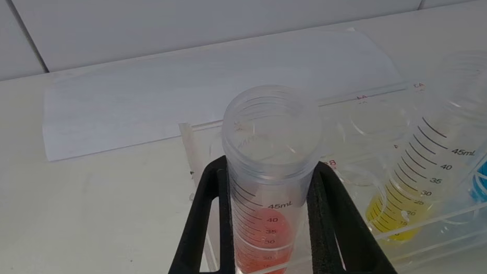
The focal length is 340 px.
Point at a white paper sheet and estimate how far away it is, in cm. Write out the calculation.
Location: (118, 107)
Edge pixels: (43, 120), (381, 51)
Size in the image = sqrt((381 - 43)^2 + (120 - 51)^2) = 345 px
Actual size ≈ 30.9 cm
Distance from the camera = focal length * actual size / size in the image = 340 * 30.9 / 345 = 30.5 cm
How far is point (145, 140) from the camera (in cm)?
25.9
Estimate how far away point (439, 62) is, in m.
0.320
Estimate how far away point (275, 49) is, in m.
0.327
